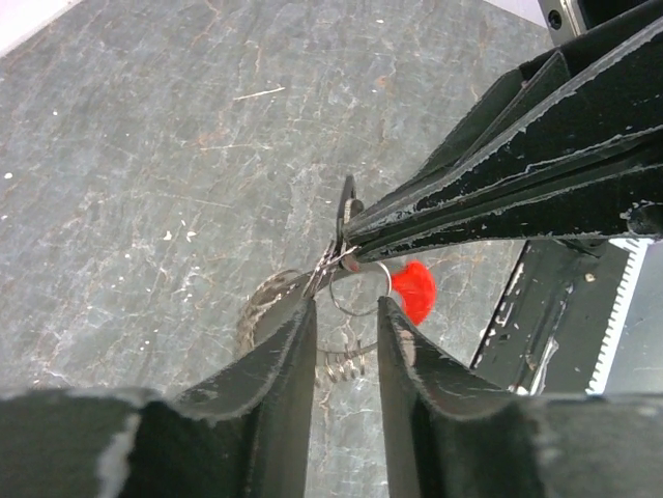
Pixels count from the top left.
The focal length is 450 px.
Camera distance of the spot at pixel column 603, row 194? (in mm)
That's 92 millimeters.
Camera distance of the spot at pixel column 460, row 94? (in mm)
That's 614 millimeters.
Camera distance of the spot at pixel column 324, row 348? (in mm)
That's 455 millimeters.
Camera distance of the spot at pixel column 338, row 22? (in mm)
That's 664 millimeters.
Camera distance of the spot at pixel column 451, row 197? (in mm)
That's 111 millimeters.
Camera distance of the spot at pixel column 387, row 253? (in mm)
That's 129 millimeters.
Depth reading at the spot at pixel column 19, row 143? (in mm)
The camera is 542 millimeters from the spot at pixel column 19, row 143.
